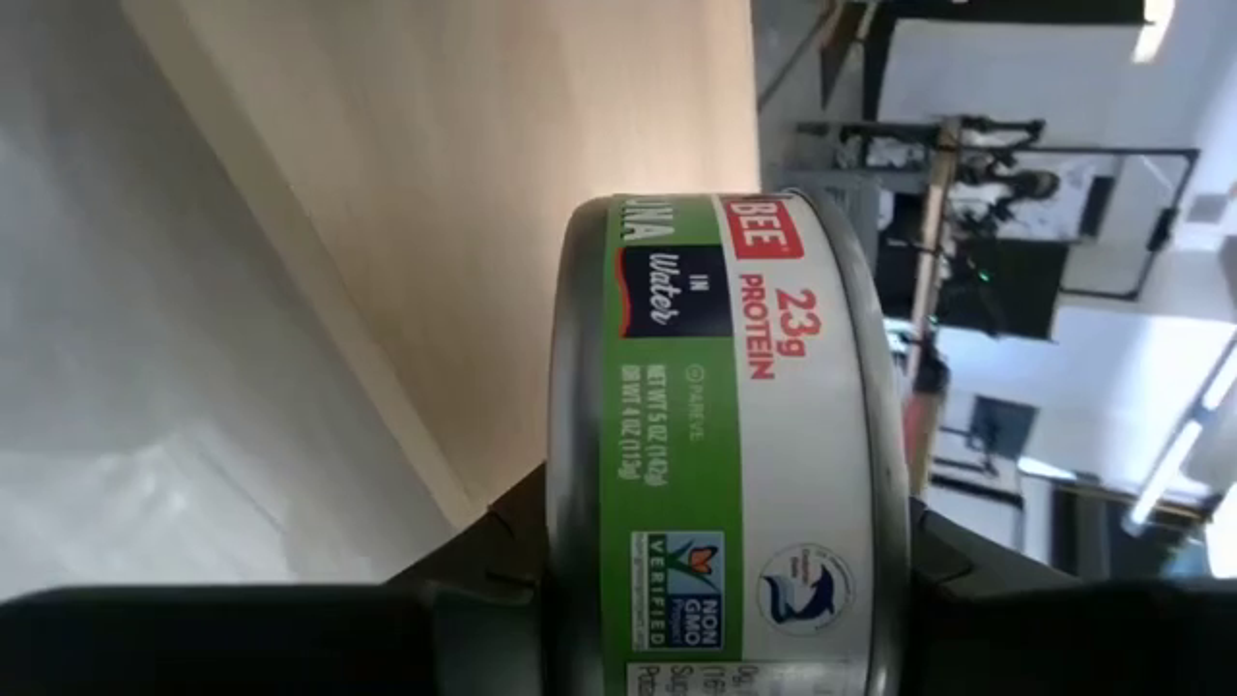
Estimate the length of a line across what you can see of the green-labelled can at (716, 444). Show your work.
Real size ≈ 3.5 cm
Opposite edges: (549, 444), (899, 444)
Size in the image = 899 - 549 = 350 px
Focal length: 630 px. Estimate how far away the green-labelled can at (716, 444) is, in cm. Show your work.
Depth = focal length * real size / size in the image = 630 * 3.5 / 350 = 6.3 cm
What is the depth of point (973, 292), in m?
3.42
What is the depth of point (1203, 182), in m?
2.95
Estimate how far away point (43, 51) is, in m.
0.10
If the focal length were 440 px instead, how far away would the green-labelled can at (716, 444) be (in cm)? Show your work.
Depth = focal length * real size / size in the image = 440 * 3.5 / 350 = 4.4 cm
